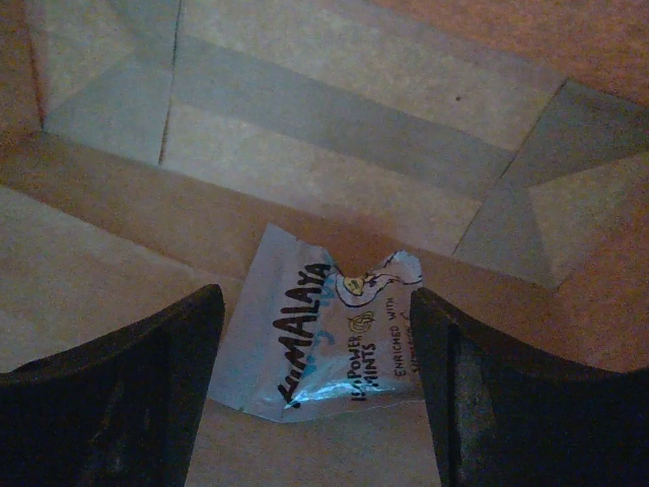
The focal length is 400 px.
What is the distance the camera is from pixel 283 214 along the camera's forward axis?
8.88 inches

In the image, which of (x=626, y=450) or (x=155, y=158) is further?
(x=155, y=158)

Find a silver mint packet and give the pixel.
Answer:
[325, 335]

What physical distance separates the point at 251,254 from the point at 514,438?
0.162 metres

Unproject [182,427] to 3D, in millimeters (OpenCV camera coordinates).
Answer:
(-38, 47, 100)

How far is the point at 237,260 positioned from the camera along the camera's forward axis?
20.3cm

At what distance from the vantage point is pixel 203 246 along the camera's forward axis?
0.667 ft

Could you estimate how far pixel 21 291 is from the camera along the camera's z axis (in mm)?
169

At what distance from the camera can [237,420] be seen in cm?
16.2

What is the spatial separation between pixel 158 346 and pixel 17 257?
0.449ft

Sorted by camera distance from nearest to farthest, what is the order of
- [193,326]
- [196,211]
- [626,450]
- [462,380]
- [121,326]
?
[626,450]
[462,380]
[193,326]
[121,326]
[196,211]

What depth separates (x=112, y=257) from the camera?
0.188 metres

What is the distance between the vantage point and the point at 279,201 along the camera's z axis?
229 mm

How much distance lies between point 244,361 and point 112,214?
0.103 meters

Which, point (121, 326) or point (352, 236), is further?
point (352, 236)

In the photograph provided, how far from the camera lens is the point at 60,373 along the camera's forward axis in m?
0.063

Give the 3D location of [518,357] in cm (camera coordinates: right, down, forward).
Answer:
(3.5, 2.2, 7.5)

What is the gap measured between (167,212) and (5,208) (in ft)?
0.237
